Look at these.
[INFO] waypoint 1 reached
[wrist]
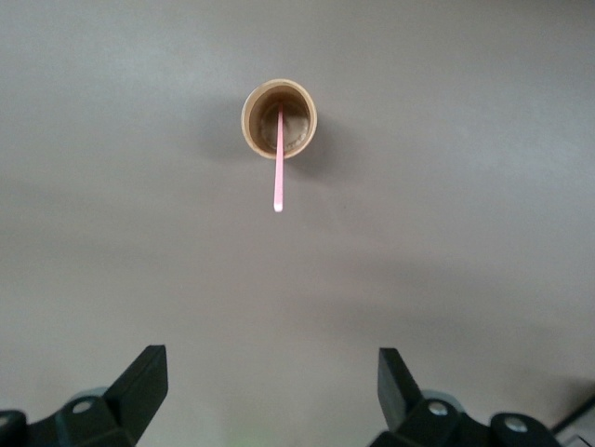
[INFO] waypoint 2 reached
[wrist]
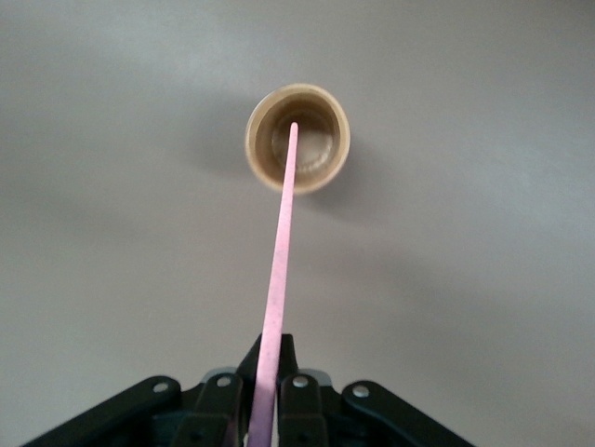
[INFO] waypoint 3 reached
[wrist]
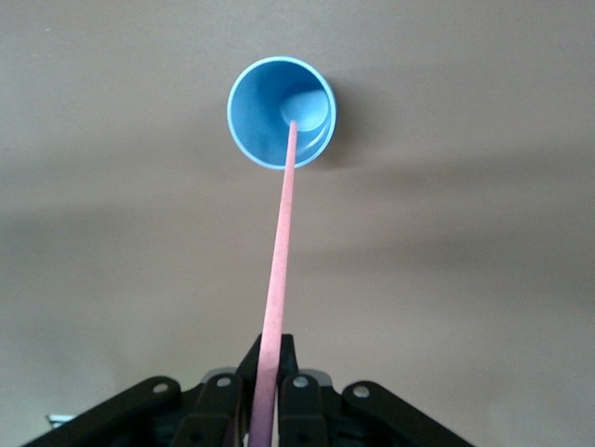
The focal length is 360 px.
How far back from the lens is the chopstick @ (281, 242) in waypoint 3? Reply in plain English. Maybe 18.4 cm.
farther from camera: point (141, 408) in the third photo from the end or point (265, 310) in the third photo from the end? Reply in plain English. point (265, 310) in the third photo from the end
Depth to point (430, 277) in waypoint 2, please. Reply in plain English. Estimated at 42.7 cm.
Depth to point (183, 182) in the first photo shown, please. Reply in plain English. Roughly 52.0 cm from the viewpoint.
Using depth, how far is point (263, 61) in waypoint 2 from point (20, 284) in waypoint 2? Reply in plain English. Around 40.0 cm, point to point.
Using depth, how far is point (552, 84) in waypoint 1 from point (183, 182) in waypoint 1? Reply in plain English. I'd say 53.5 cm.
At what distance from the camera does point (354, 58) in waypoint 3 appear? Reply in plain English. About 33.2 cm.
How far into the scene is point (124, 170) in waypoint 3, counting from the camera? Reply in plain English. Maybe 41.5 cm.
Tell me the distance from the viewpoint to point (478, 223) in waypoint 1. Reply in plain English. Approximately 53.1 cm.
